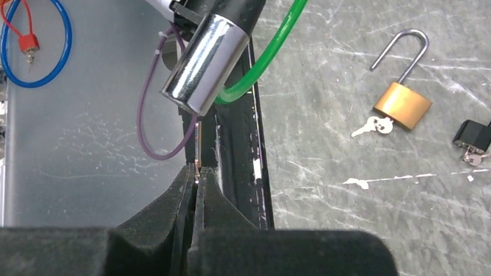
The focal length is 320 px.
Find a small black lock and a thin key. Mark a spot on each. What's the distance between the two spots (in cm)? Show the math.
Small black lock: pixel (475, 135), depth: about 39.4 cm
Thin key: pixel (368, 128), depth: about 44.8 cm
Gap across the image: about 10.7 cm
Depth gap = 44.8 - 39.4 = 5.4 cm
Straight-line distance = sqrt(gap across the image^2 + depth gap^2) = sqrt(10.7^2 + 5.4^2) = 12.0 cm
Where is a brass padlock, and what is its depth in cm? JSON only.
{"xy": [401, 104], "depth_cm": 42.7}
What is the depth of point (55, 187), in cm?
58.6
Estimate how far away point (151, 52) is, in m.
0.566
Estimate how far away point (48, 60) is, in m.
0.632
